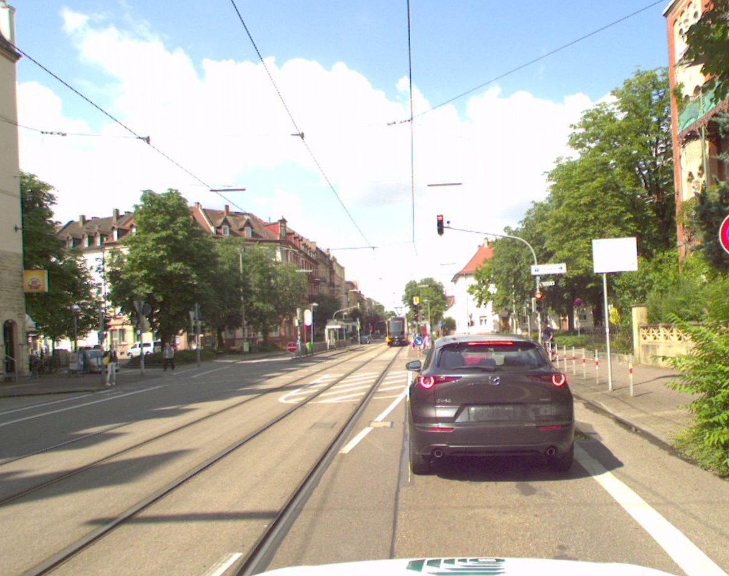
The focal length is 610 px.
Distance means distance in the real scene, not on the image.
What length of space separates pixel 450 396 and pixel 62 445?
7151 millimetres

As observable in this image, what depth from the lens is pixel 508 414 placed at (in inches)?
234

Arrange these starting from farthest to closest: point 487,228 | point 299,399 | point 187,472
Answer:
point 487,228, point 299,399, point 187,472

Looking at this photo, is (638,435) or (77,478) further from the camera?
(638,435)

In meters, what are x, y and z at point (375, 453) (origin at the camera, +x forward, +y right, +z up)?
(7.68, 0.20, -2.10)

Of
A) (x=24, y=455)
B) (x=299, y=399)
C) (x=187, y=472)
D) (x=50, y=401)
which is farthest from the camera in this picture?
(x=50, y=401)

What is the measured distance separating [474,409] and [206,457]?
12.7 ft

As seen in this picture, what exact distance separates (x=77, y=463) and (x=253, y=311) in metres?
58.2

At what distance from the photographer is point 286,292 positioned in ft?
235

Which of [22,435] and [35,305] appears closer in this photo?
[22,435]

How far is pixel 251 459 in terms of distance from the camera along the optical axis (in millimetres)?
7770

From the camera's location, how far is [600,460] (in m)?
6.82

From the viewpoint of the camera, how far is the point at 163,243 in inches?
1911

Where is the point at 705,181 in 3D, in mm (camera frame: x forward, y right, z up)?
(11321, 6819, 2093)

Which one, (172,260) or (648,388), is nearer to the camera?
(648,388)

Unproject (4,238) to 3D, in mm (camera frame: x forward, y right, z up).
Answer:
(30269, -15929, 2073)

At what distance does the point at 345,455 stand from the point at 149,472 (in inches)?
88.8

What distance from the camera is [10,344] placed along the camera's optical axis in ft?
99.8

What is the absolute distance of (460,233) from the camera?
96.3 ft

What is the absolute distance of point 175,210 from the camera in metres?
50.5

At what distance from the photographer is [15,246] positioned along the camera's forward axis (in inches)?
1220

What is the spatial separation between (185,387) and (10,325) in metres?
11.5

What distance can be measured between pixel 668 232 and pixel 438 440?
31.9 metres
